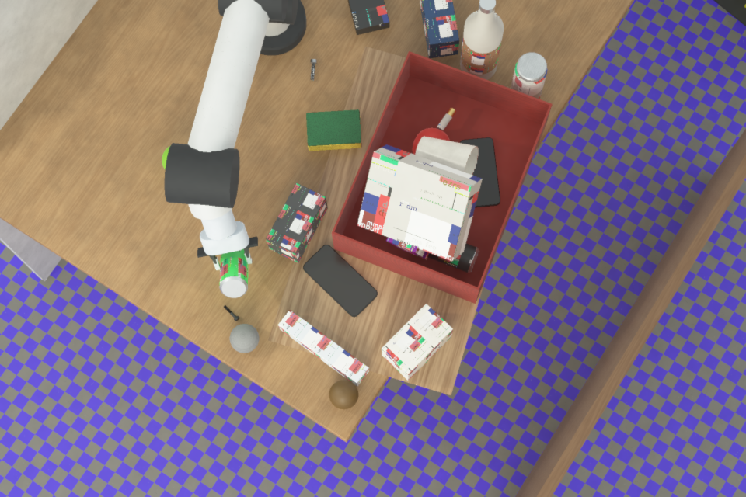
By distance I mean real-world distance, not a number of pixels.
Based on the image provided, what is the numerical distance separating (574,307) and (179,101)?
1.21 metres

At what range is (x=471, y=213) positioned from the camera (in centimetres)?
267.2

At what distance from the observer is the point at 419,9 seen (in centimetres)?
295.7

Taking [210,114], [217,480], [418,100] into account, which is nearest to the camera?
[210,114]

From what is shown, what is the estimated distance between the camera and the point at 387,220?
8.854 feet

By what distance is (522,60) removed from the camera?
9.085ft

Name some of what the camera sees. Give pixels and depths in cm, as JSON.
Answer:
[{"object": "ball", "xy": [343, 394], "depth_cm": 269.8}, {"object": "box", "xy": [297, 223], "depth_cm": 276.0}]

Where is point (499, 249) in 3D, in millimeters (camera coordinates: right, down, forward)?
(321, 3, 3619)

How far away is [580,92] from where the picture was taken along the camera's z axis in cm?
372.4

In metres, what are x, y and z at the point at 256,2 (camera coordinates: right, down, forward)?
(-0.212, -0.448, 2.596)

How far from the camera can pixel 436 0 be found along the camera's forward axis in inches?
113.47

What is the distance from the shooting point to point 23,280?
11.873 feet

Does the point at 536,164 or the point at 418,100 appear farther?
the point at 536,164

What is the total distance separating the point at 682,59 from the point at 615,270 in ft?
1.99

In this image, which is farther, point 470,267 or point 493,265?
point 493,265

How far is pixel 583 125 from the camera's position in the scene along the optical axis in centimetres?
370.1

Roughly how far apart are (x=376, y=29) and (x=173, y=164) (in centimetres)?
62.5

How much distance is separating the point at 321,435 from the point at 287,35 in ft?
3.53
